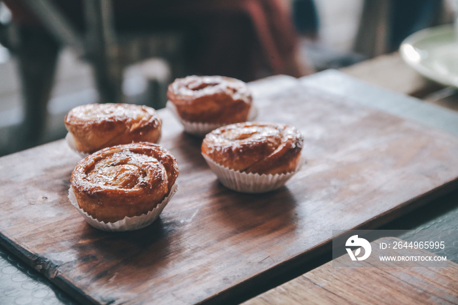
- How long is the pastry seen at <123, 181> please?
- around 7.5 cm
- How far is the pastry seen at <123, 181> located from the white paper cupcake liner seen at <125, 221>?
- around 2.9 cm
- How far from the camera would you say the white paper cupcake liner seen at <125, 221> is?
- around 51.8 cm
